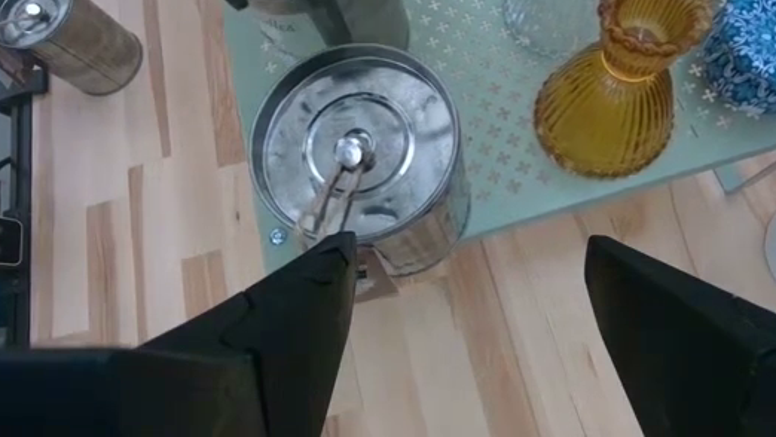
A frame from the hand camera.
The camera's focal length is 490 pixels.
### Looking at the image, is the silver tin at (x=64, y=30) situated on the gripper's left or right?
The answer is left.

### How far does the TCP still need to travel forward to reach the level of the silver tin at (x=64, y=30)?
Approximately 0.316m.

